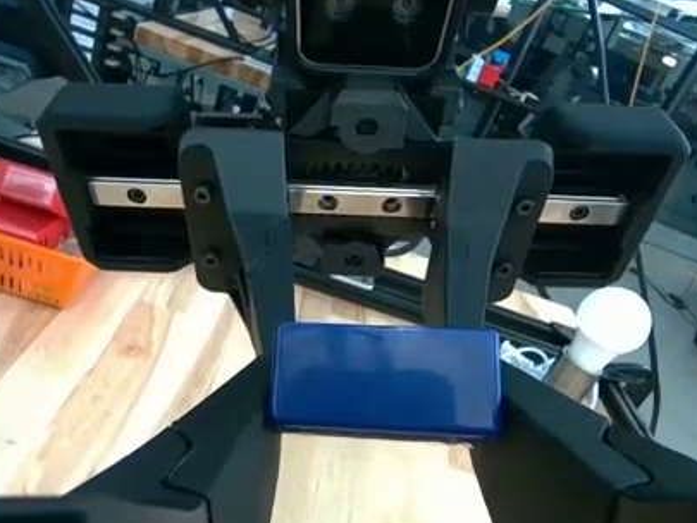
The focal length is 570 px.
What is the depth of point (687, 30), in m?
4.22
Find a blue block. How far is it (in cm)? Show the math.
Location: (370, 381)
Opposite edges: (272, 377), (500, 386)
Size in pixels = √((500 - 272)² + (386 - 377)²) = 228 px
Actual size ≈ 3.8 cm
Depth = focal length × actual size / size in pixels = 570 × 3.8 / 228 = 9.5 cm
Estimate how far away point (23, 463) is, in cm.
32.2
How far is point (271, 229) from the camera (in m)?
0.15
